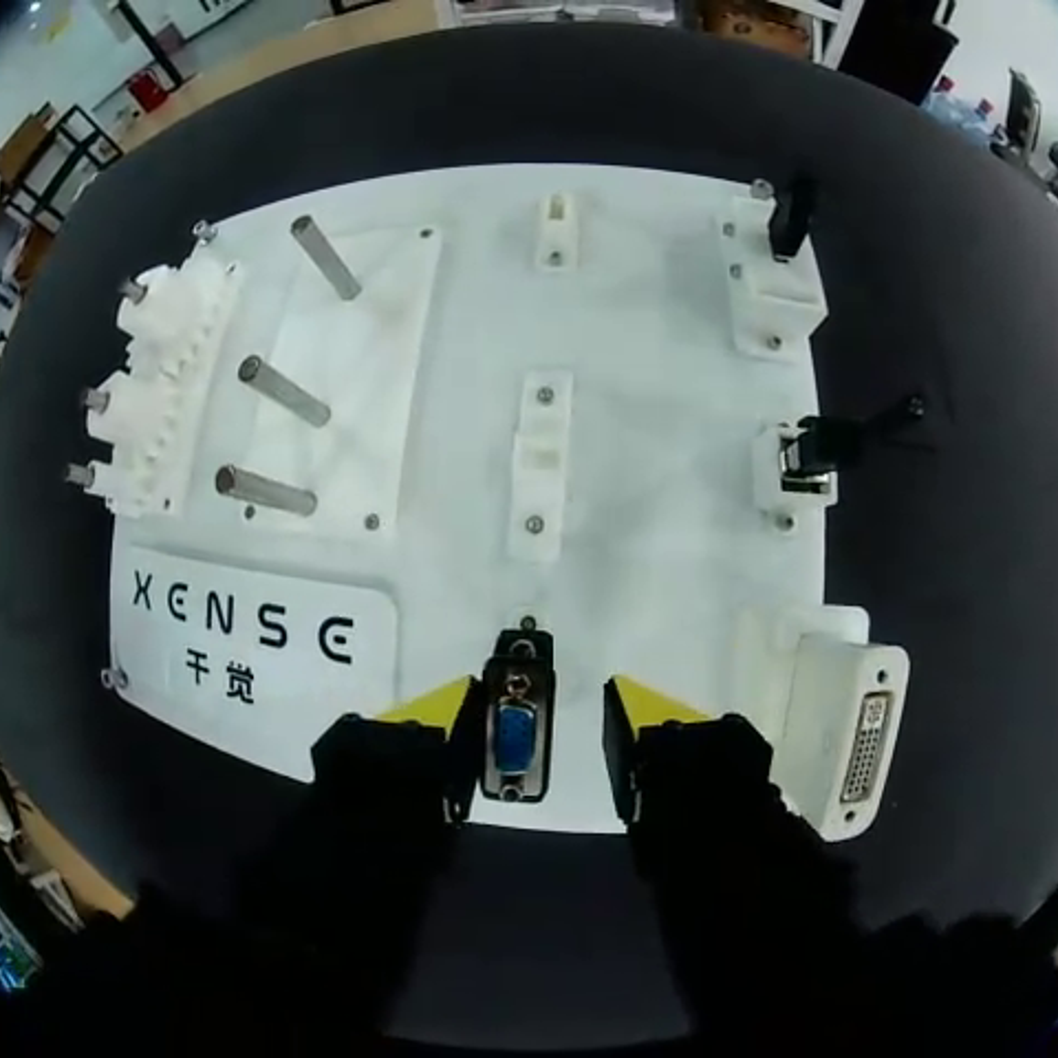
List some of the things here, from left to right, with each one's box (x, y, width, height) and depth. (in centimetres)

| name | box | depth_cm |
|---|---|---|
| white plastic board | [115, 165, 709, 666] | 15.0 |
| metal peg | [216, 465, 101, 51] | 9.4 |
| metal peg | [238, 355, 93, 73] | 9.8 |
| metal peg | [291, 216, 70, 86] | 10.7 |

